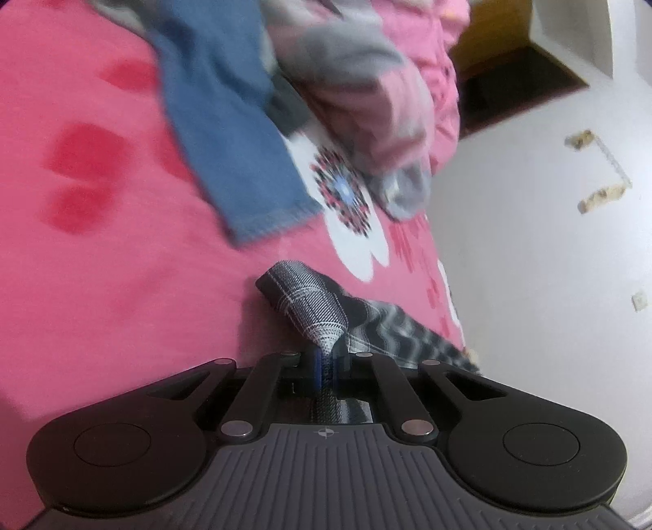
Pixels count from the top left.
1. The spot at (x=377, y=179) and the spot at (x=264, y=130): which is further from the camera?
The spot at (x=377, y=179).
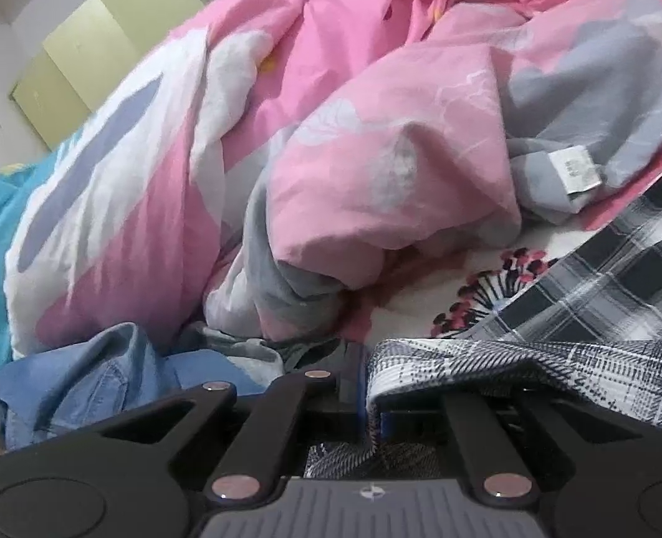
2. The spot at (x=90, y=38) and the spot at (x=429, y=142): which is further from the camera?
The spot at (x=90, y=38).
